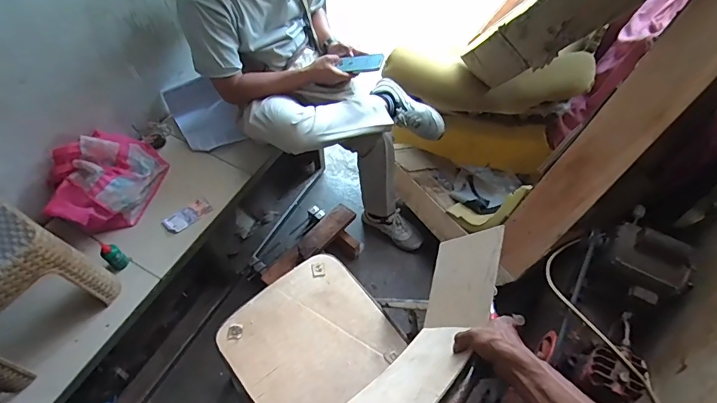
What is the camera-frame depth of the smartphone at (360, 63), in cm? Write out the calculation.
Edge pixels: (336, 66), (383, 61)
Physical size parallel to the image plane ≈ 13.6 cm
Size in the image = √((383 - 336)² + (66 - 61)²) = 47 px
Focal length ≈ 420 px
Depth = focal length · physical size / size in the image = 420 · 13.6 / 47 = 121.5 cm
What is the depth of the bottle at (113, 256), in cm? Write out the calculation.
Edge pixels: (101, 244), (125, 268)
Physical size parallel to the image plane ≈ 8.8 cm
Size in the image = √((125 - 101)² + (268 - 244)²) = 34 px
Depth = focal length · physical size / size in the image = 420 · 8.8 / 34 = 108.7 cm
